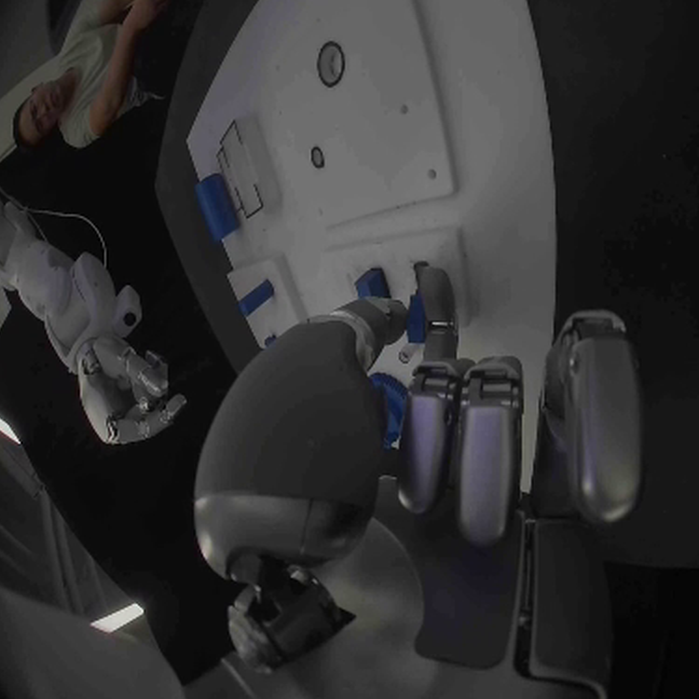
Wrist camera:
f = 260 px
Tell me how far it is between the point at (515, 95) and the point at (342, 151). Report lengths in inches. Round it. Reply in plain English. Straight-line distance, the point at (515, 95) to the point at (342, 151): 4 inches.
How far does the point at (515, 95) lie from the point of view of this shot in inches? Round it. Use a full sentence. The point at (515, 95) lies at roughly 3 inches from the camera.
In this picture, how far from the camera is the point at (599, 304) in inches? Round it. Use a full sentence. In camera coordinates, the point at (599, 304) has a depth of 4 inches.
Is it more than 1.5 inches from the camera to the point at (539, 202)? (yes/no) yes
